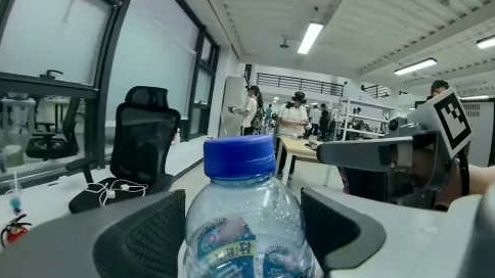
Determine whether the lid is narrower than 3 cm. Answer yes or no. Yes
Could you estimate how far the lid is from the camera? Report lengths in cm. 7
How long is it, the lid? Report lengths in cm. 3
